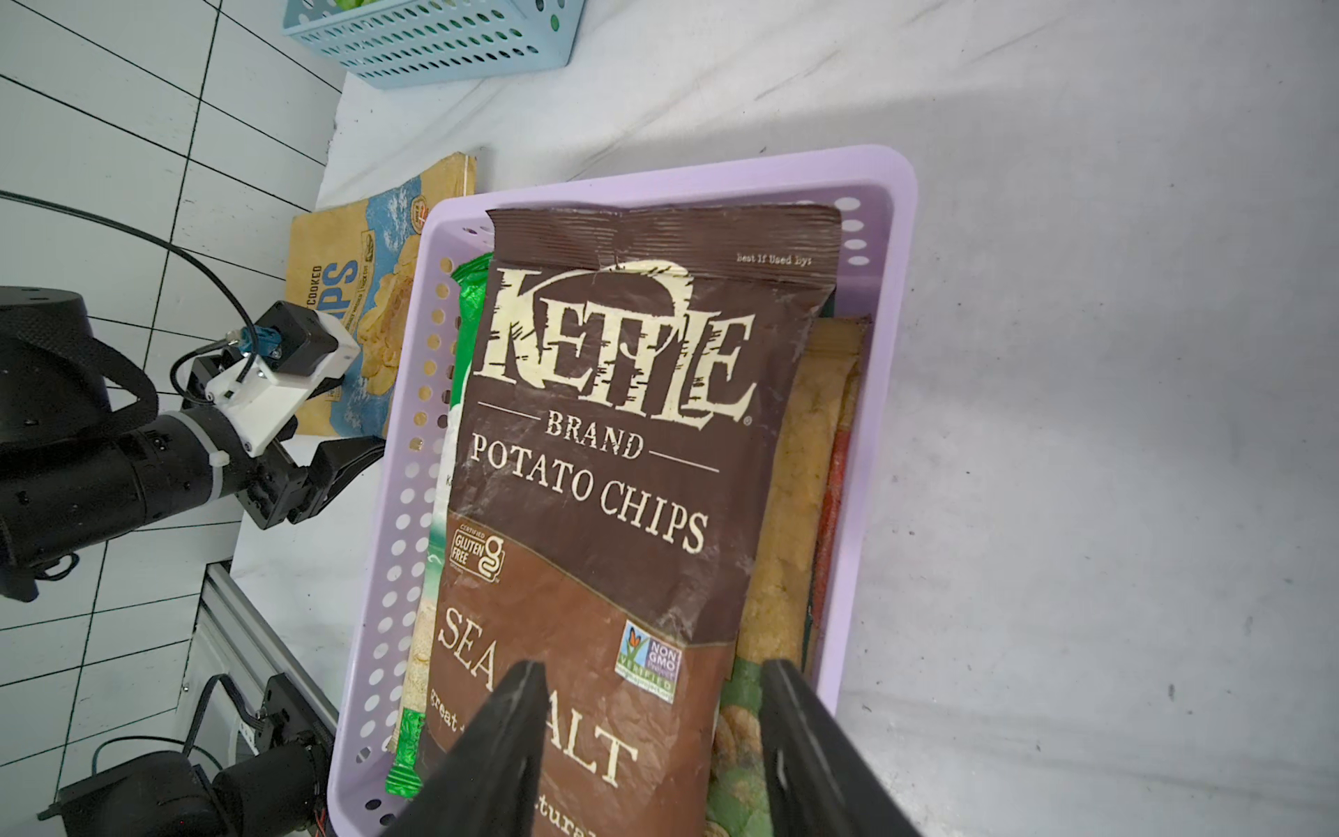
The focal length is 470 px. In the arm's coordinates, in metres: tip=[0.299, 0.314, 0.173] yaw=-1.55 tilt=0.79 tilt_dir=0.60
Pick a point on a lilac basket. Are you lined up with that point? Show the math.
Lilac basket: at (876, 189)
Where the gripper would land if it went straight down: (788, 595)
Offset right in the image ~ 0.045 m
Offset up in the image ~ 0.134 m
Image right, in the arm's axes = (cos(yaw), sin(yaw)) = (cos(-1.55), sin(-1.55)) = (0.021, -1.000)
Image up, in the arm's axes = (-sin(yaw), cos(yaw)) = (1.000, 0.021)
Move = offset right * image right + offset up * image up = 0.045 * (0.021, -1.000) + 0.134 * (1.000, 0.021) = (0.135, -0.042) m
Target = tip + move = (0.299, 0.314) + (0.135, -0.042) = (0.434, 0.272) m
Length of the move = sqrt(0.135**2 + (-0.042)**2) = 0.141 m
Lined up (within 0.02 m)? 0.141 >= 0.02, so no
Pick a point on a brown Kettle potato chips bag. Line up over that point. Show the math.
Brown Kettle potato chips bag: at (616, 450)
Where the gripper would land if it went straight down: (788, 595)
Offset right in the image ~ -0.057 m
Offset up in the image ~ 0.054 m
Image right, in the arm's axes = (cos(yaw), sin(yaw)) = (cos(-1.55), sin(-1.55)) = (0.021, -1.000)
Image up, in the arm's axes = (-sin(yaw), cos(yaw)) = (1.000, 0.021)
Move = offset right * image right + offset up * image up = -0.057 * (0.021, -1.000) + 0.054 * (1.000, 0.021) = (0.053, 0.058) m
Target = tip + move = (0.299, 0.314) + (0.053, 0.058) = (0.352, 0.372) m
Length of the move = sqrt(0.053**2 + 0.058**2) = 0.079 m
Lined up before the move (within 0.02 m)? 0.079 >= 0.02, so no
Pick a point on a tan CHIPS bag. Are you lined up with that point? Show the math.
Tan CHIPS bag: at (362, 289)
Where the gripper would land if it went straight down: (788, 595)
Offset right in the image ~ -0.375 m
Offset up in the image ~ 0.212 m
Image right, in the arm's axes = (cos(yaw), sin(yaw)) = (cos(-1.55), sin(-1.55)) = (0.021, -1.000)
Image up, in the arm's axes = (-sin(yaw), cos(yaw)) = (1.000, 0.021)
Move = offset right * image right + offset up * image up = -0.375 * (0.021, -1.000) + 0.212 * (1.000, 0.021) = (0.204, 0.379) m
Target = tip + move = (0.299, 0.314) + (0.204, 0.379) = (0.503, 0.693) m
Length of the move = sqrt(0.204**2 + 0.379**2) = 0.430 m
Lined up (within 0.02 m)? 0.430 >= 0.02, so no
